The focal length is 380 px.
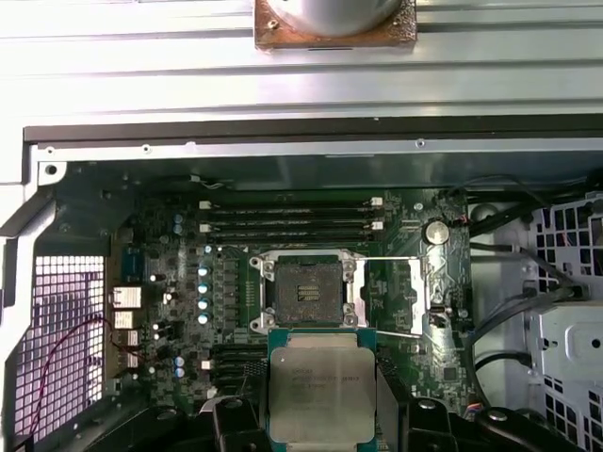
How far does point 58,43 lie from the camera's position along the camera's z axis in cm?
36.7

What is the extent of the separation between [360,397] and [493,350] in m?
0.243

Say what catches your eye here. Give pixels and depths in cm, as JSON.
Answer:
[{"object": "cpu", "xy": [317, 387], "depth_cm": 15.0}]

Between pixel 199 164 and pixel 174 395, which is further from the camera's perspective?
pixel 174 395

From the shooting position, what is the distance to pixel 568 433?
0.972 ft

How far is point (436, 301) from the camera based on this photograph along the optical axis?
0.325m

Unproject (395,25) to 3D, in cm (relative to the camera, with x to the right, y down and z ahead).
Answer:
(9.1, -19.5, 35.4)

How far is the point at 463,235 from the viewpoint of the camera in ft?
1.082

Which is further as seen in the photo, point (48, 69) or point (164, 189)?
point (48, 69)

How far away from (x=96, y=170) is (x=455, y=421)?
231 millimetres

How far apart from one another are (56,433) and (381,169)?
0.277 m

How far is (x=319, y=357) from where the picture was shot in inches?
5.92

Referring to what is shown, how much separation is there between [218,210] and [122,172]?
0.091 metres

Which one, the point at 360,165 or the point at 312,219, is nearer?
the point at 360,165

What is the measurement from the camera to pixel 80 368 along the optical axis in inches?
10.40

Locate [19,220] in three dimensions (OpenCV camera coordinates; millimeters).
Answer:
(-150, -5, 198)

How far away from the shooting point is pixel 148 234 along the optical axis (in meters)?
0.335

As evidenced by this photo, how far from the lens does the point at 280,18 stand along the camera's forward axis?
1.167 ft
